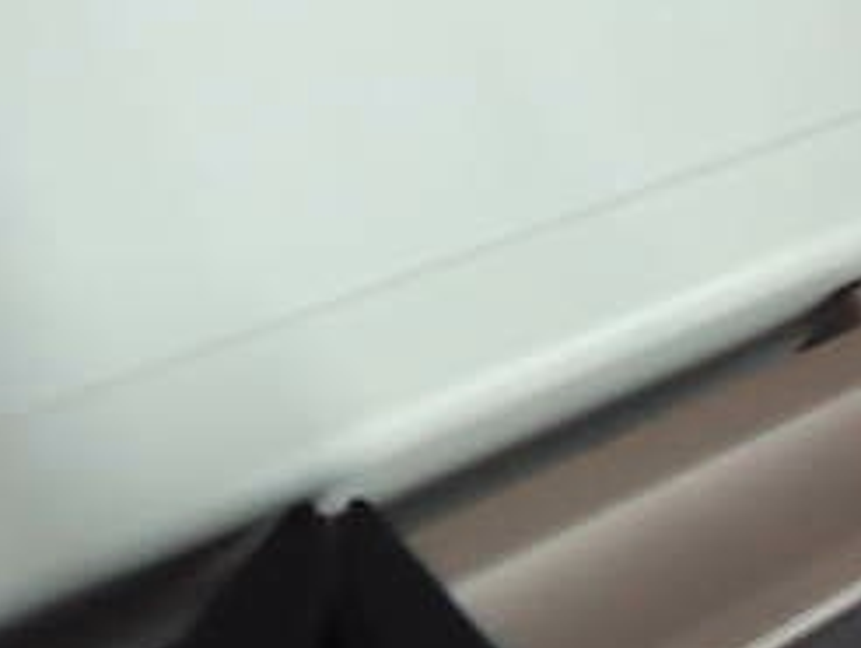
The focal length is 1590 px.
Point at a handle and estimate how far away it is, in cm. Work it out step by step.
Position in the image: (768, 492)
Edges: (689, 393), (825, 622)
Apparent span = √((825 − 689)² + (622 − 393)²) = 266 px
True span ≈ 2.3 cm
Distance from the camera = focal length × true span ÷ apparent span = 1590 × 2.3 ÷ 266 = 13.7 cm
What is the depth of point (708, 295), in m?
0.14
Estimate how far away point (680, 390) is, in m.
0.16
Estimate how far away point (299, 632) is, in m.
0.10
